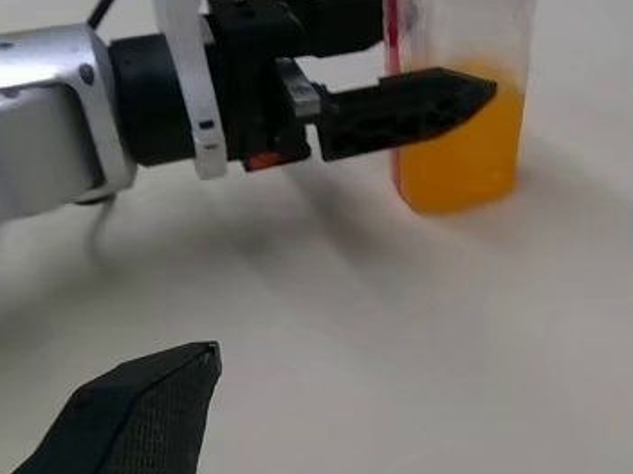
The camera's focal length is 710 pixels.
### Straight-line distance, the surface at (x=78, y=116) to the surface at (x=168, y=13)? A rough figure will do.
Taking depth into account, the surface at (x=78, y=116) and the surface at (x=168, y=13) are 5 cm apart.

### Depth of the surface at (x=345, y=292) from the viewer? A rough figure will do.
Judging by eye, the surface at (x=345, y=292) is 29 cm from the camera.

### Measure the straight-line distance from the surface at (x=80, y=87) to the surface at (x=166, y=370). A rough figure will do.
The Euclidean distance from the surface at (x=80, y=87) to the surface at (x=166, y=370) measures 20 cm.

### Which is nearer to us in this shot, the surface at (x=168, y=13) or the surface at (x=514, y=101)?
Weighing the surface at (x=168, y=13) against the surface at (x=514, y=101) for camera distance, the nearer is the surface at (x=168, y=13).

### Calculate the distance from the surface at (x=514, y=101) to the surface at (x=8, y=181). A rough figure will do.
As the crow flies, the surface at (x=514, y=101) to the surface at (x=8, y=181) is 20 cm.

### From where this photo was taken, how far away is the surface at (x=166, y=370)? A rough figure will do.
Along the camera's viewing axis, the surface at (x=166, y=370) is 9 cm out.

